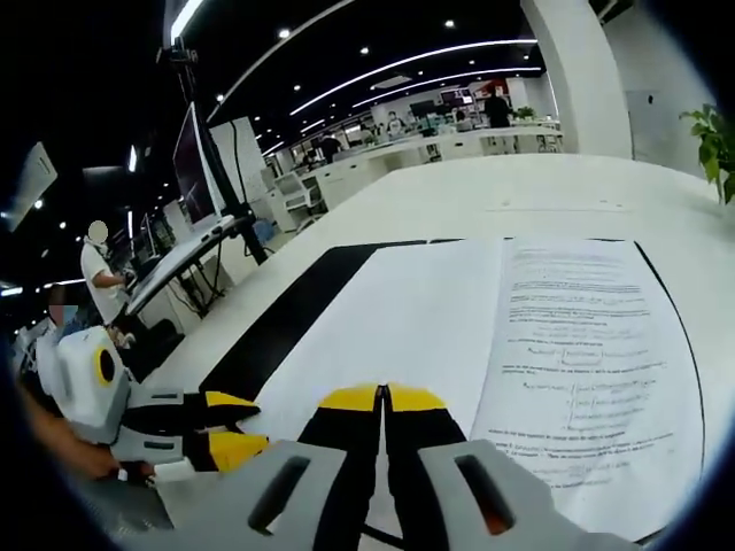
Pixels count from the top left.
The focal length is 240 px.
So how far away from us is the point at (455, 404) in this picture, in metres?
0.127 metres from the camera.

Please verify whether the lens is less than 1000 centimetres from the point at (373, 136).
Yes.

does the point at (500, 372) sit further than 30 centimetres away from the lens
No.

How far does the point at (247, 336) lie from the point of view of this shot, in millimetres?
About 279 millimetres.

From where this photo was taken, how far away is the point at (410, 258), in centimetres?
About 30.1 centimetres.

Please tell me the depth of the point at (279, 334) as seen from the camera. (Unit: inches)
Its depth is about 10.3 inches.

